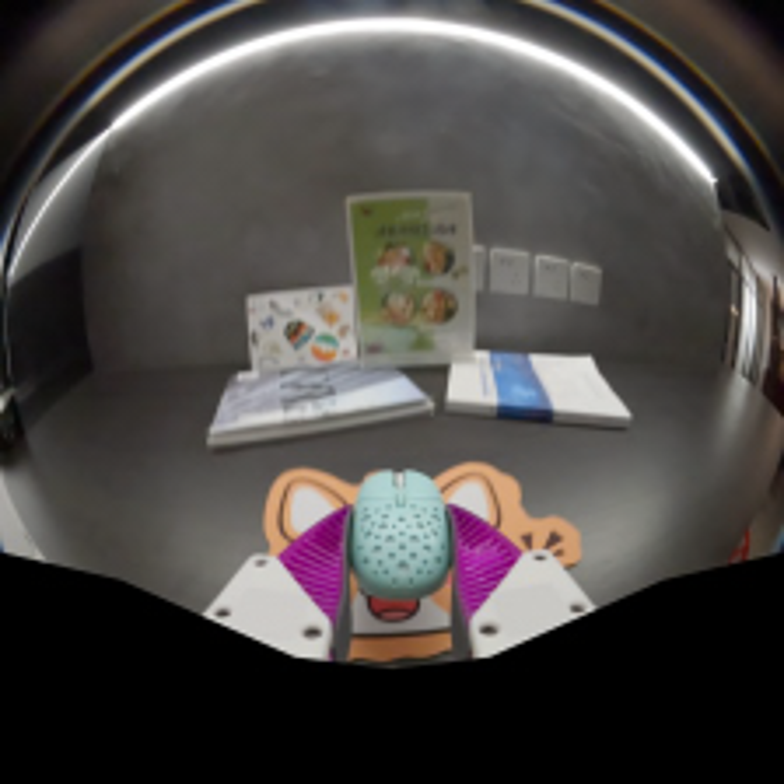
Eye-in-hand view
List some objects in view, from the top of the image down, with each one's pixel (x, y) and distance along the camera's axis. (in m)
- green menu sign: [411, 257]; 0.485 m
- white wall socket: [509, 267]; 0.557 m
- white wall socket: [551, 271]; 0.558 m
- white wall socket: [586, 281]; 0.564 m
- white patterned card: [288, 327]; 0.559 m
- white and blue book: [488, 383]; 0.462 m
- white paperback book: [253, 407]; 0.411 m
- orange cartoon mouse pad: [299, 498]; 0.266 m

